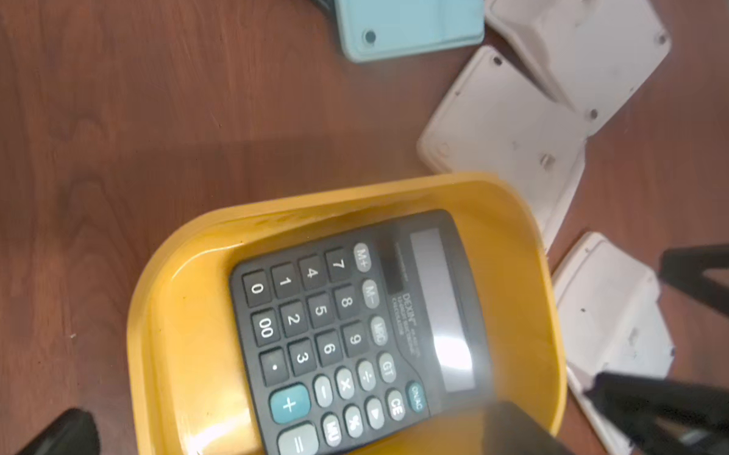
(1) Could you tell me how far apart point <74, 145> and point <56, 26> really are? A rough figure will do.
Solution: Roughly 6 cm in a straight line.
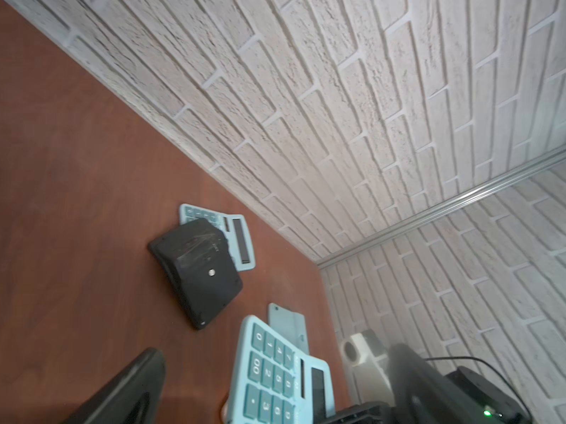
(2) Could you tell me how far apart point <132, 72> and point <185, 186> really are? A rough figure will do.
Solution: Roughly 21 cm in a straight line.
